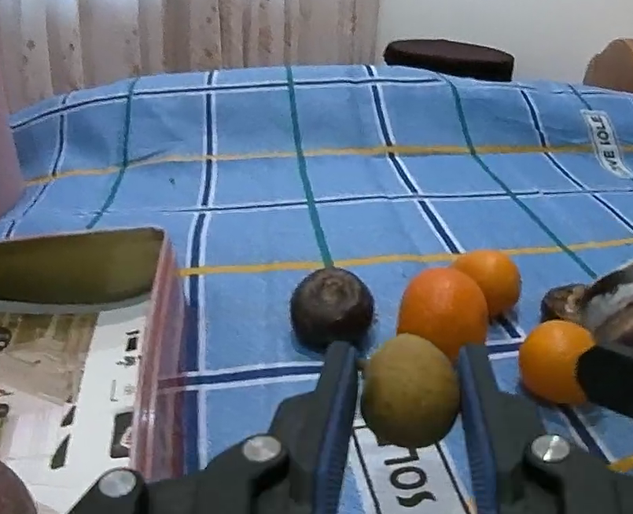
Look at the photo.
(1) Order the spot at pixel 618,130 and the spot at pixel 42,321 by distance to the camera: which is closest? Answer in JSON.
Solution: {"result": "spot at pixel 42,321"}
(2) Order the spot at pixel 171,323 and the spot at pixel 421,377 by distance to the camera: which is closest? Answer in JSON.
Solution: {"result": "spot at pixel 421,377"}
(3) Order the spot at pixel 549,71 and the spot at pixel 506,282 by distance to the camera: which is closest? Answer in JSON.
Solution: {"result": "spot at pixel 506,282"}
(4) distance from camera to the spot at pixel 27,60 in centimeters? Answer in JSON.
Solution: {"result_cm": 84}
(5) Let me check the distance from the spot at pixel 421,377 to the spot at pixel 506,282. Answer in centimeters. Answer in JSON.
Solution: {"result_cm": 14}
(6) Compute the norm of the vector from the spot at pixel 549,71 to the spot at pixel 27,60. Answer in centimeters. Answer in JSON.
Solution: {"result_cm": 235}
